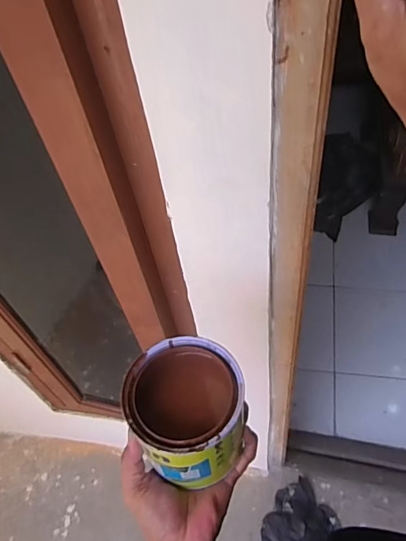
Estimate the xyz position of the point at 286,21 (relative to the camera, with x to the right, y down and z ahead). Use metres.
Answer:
(0.064, -0.188, 0.334)

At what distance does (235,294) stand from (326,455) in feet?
3.308

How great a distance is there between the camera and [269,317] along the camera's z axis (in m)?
0.665

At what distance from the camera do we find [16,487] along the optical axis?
4.584ft

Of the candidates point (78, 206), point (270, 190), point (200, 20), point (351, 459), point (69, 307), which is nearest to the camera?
point (200, 20)

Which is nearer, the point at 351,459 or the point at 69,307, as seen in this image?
the point at 351,459

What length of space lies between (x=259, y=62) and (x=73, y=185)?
23.9 cm

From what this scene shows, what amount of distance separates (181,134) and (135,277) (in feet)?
0.748

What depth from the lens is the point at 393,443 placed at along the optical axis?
57.78 inches

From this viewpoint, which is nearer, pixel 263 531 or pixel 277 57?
pixel 277 57

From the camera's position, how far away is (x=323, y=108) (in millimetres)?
390

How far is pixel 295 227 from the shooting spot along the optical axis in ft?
1.679

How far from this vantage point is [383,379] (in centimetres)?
159.0

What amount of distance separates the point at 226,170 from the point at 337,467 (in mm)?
1197

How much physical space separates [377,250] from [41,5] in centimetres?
188.9

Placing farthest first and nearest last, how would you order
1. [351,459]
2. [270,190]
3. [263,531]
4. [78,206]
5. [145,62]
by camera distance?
[351,459], [263,531], [78,206], [270,190], [145,62]

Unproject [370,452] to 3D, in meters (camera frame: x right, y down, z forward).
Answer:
(0.541, 0.586, 1.431)

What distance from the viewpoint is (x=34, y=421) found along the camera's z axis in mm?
1631

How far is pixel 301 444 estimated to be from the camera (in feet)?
4.767

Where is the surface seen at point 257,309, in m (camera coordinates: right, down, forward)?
(0.080, 0.056, 0.641)

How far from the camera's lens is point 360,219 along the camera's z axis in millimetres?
1988

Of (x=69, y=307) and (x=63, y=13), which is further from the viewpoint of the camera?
(x=69, y=307)
